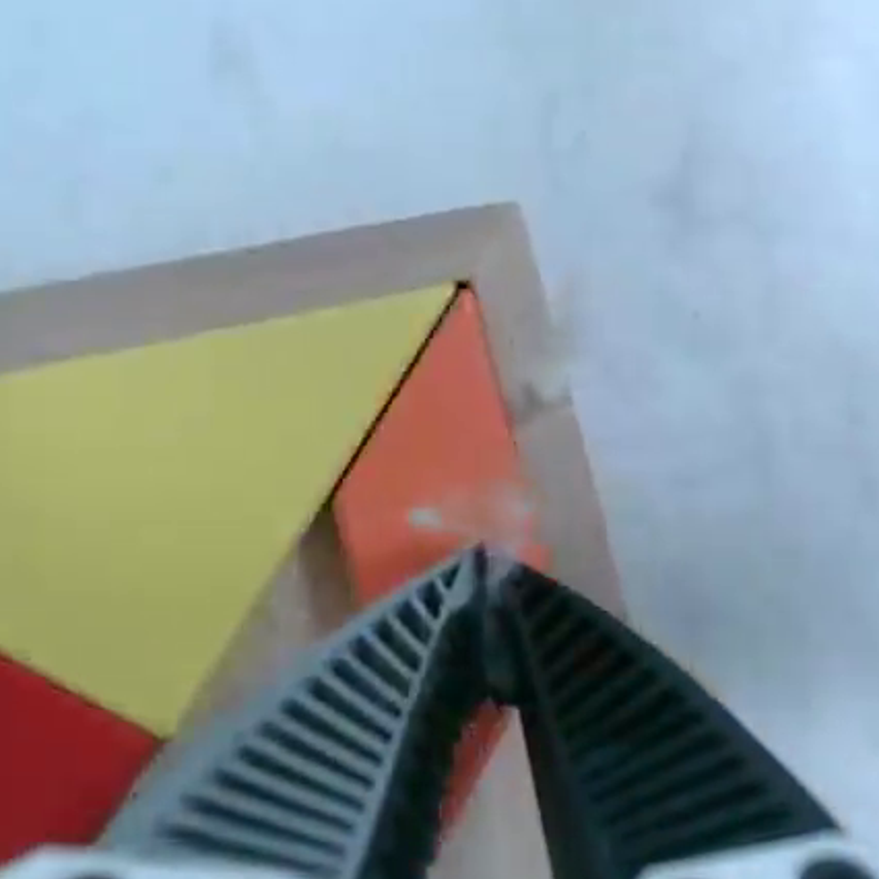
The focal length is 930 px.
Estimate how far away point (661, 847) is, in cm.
8.1
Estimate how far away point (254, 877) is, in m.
0.075
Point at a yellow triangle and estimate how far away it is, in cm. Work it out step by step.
Pixel: (93, 514)
Opposite edges: (147, 347), (211, 664)
Size in pixels = sqrt((211 - 147)**2 + (664 - 347)**2) = 323 px
Physical size ~ 4.0 cm
Distance = focal length * physical size / size in pixels = 930 * 4.0 / 323 = 11.5 cm
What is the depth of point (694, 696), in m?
0.096
